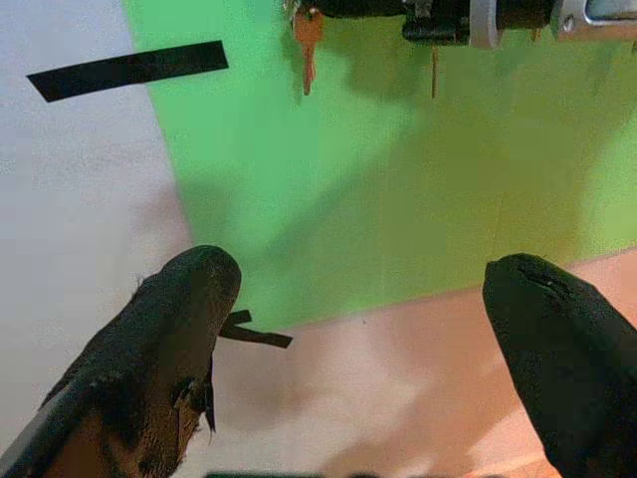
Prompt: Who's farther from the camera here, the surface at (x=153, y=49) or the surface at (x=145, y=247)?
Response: The surface at (x=145, y=247)

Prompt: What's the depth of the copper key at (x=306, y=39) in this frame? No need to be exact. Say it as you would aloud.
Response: Twenty-four centimetres

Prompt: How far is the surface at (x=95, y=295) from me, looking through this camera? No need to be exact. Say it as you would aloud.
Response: Thirty-two centimetres

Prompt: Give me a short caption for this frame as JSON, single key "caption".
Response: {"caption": "Wrist view of two dark gripper fingers over a green sheet, with a copper-colored key near the top edge"}

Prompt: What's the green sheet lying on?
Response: It's lying on a pale, whitish surface.

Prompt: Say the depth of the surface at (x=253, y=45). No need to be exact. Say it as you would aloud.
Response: Twenty-five centimetres

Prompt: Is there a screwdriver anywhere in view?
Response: No, I don't see a screwdriver in view.

